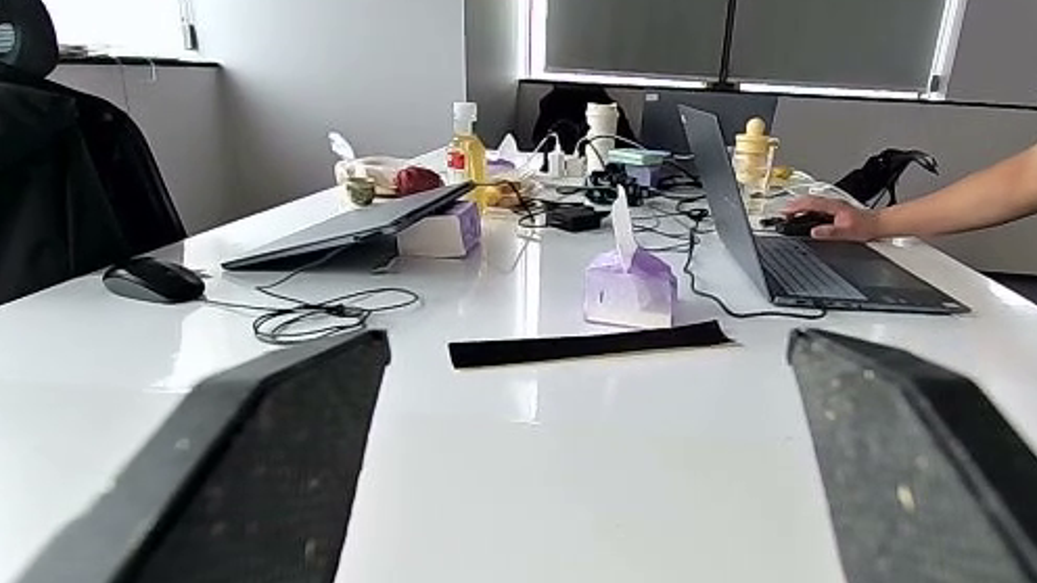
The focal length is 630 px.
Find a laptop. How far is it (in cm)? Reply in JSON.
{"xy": [373, 222], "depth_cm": 79.2}
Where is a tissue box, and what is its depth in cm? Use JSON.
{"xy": [444, 237], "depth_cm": 85.6}
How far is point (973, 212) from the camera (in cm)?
95.6
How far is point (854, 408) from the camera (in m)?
0.081
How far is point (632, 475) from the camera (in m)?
0.424
